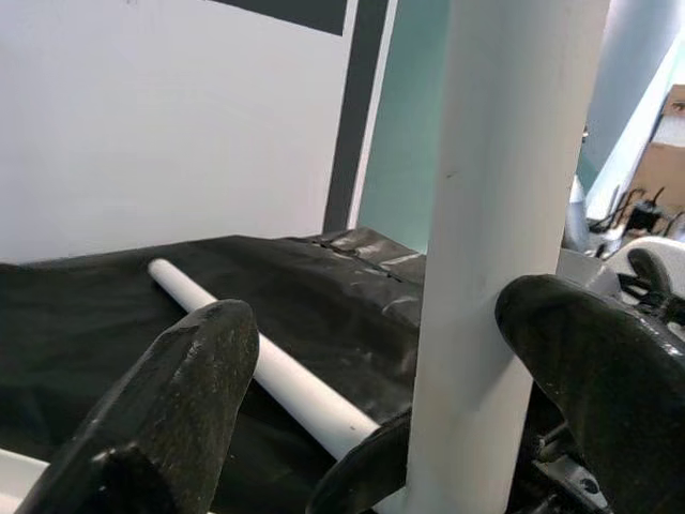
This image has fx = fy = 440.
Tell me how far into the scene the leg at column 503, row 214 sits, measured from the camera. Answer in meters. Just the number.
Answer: 0.095
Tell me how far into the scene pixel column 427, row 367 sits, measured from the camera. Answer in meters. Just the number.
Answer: 0.110
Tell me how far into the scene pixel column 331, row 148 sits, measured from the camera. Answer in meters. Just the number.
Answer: 0.826
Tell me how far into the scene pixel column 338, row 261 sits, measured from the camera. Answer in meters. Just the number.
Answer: 0.643
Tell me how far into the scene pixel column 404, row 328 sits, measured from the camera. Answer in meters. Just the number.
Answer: 0.508
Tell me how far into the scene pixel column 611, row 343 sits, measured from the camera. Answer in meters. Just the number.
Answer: 0.070
